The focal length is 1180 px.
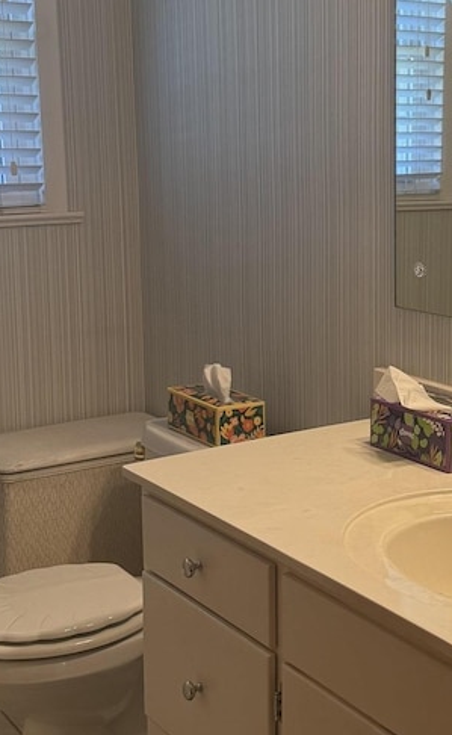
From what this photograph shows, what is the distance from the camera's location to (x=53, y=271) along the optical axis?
317 cm

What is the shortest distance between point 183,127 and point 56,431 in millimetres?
866

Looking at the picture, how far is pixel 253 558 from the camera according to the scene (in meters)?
1.75

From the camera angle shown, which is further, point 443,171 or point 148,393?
point 148,393

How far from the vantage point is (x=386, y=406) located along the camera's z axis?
209 centimetres

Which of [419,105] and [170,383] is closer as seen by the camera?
[419,105]

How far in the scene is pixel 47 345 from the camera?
321cm

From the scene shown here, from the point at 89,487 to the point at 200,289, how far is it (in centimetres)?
57

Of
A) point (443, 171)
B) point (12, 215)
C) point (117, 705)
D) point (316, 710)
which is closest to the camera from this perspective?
point (316, 710)

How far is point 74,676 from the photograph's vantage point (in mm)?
2348

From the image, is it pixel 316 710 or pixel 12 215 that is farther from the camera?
pixel 12 215

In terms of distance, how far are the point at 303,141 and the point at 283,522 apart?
1051 millimetres

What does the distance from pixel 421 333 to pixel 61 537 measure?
1.20 metres

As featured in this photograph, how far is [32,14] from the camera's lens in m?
3.03

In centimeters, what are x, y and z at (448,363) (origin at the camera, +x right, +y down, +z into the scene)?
(42, -1, 220)

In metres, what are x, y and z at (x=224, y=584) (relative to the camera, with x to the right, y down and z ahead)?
(0.00, 0.33, 1.83)

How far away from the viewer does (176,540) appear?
1952mm

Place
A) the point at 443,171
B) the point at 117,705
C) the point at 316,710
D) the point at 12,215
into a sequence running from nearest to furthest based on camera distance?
the point at 316,710 → the point at 443,171 → the point at 117,705 → the point at 12,215

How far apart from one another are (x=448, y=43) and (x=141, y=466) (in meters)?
0.93

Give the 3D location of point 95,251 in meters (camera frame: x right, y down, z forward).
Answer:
(-0.35, -0.31, 3.22)

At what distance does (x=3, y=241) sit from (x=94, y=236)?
0.82ft

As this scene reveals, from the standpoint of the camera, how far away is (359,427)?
2.29 meters

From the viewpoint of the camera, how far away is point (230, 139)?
9.10 ft
